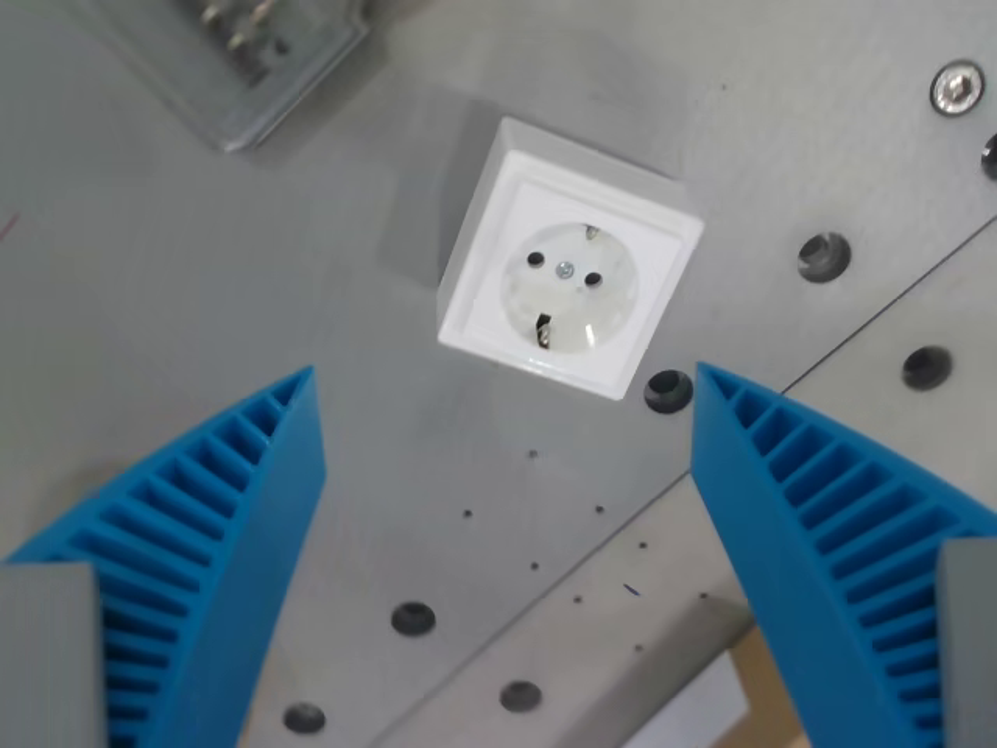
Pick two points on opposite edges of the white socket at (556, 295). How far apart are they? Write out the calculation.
Real size ≈ 7.2 cm
Endpoints: (528, 370), (608, 157)
Size in the image = sqrt((608 - 528)^2 + (370 - 157)^2) = 228 px
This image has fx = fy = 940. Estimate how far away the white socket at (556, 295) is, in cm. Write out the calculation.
Depth = focal length * real size / size in the image = 940 * 7.2 / 228 = 29.7 cm
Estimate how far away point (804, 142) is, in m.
0.31
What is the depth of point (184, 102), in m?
0.28
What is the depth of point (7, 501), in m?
0.35
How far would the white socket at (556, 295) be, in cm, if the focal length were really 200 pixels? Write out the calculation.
Depth = focal length * real size / size in the image = 200 * 7.2 / 228 = 6.3 cm
